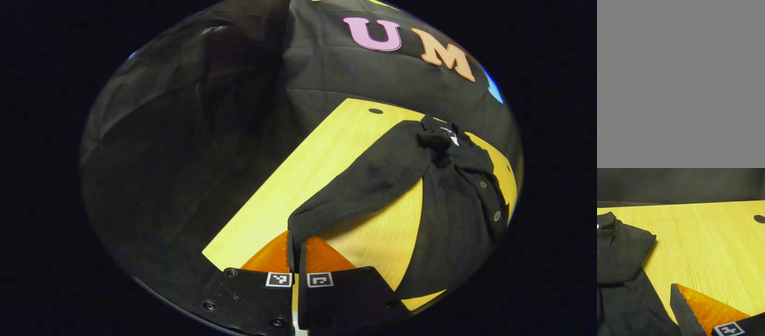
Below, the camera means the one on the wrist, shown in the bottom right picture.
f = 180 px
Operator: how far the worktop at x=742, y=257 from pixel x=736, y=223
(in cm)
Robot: My estimate is 17.4cm.
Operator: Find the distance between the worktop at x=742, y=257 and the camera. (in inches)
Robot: About 16.6in from the camera.
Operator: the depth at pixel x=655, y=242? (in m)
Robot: Around 0.445m.
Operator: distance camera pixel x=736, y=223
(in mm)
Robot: The depth is 550mm.
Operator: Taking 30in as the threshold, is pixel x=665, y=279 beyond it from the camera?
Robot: no
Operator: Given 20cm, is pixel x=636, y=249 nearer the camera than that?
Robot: no
